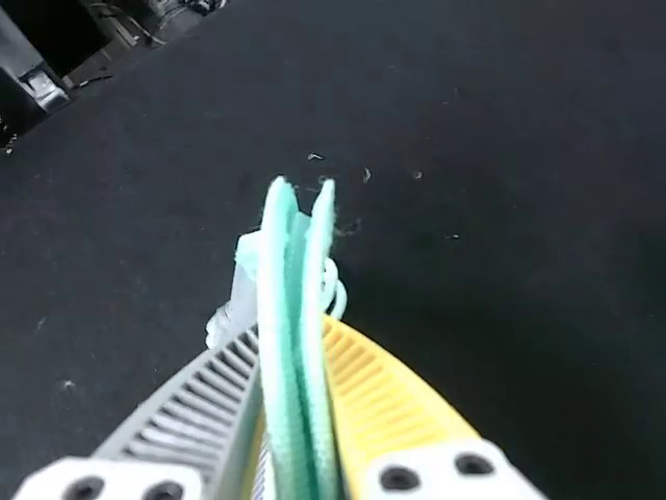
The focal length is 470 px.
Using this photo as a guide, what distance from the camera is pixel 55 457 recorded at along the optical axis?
261 mm

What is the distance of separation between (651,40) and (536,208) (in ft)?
0.509

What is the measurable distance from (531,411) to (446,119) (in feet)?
0.616

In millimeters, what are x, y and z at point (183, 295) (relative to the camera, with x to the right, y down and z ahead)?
(-92, 28, 290)

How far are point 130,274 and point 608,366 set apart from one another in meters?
0.280

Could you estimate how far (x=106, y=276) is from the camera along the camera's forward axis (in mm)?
313

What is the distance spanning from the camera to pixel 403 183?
296mm

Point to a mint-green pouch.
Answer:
(298, 234)

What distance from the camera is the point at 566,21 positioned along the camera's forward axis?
0.332m

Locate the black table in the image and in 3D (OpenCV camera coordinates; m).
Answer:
(519, 157), at (0.114, -0.056, 0.288)

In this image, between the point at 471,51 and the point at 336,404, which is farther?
the point at 471,51

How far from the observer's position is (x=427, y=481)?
0.073m

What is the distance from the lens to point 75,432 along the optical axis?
267 millimetres

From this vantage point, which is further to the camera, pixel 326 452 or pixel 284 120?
pixel 284 120

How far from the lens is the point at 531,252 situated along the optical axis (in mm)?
260

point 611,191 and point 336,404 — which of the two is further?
point 611,191

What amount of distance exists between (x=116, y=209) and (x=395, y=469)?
0.319 meters

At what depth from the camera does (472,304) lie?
254 millimetres

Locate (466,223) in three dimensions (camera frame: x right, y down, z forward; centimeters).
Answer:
(7.8, -1.6, 27.5)
